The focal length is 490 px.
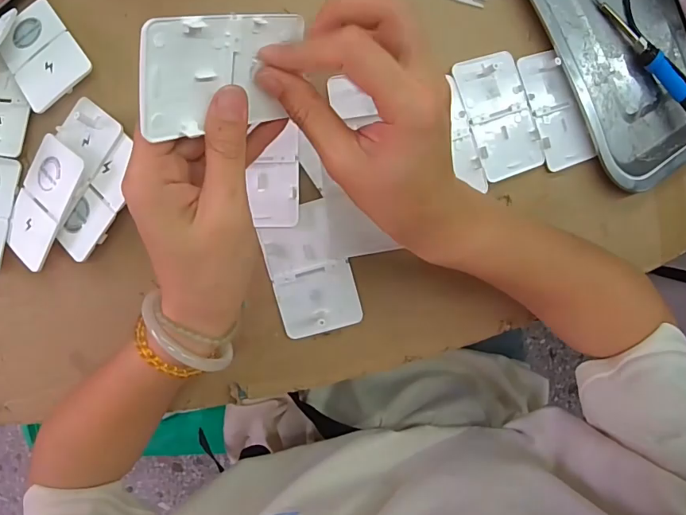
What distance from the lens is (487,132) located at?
329mm

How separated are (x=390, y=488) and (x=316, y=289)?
151 mm

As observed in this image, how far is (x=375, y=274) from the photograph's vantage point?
0.33 metres

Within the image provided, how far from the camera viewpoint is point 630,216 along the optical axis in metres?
0.35

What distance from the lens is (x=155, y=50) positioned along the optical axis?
0.553 feet

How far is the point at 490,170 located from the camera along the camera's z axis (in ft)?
1.09

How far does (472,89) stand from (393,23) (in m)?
0.15

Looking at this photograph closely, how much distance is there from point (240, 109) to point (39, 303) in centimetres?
22.8

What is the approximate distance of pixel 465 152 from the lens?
329 mm

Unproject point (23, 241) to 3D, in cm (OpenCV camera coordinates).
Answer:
(-21.5, -0.4, 28.0)

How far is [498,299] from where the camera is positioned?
347 mm

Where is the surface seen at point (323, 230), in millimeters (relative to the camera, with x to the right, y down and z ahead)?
(-13, -17, 320)

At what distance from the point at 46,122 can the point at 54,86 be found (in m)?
0.03

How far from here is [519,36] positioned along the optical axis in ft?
1.08

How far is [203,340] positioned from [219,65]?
13.2cm

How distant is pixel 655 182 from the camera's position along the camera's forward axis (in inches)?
13.39

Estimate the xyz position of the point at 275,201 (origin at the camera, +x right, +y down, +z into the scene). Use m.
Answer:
(-0.043, -0.036, 0.312)
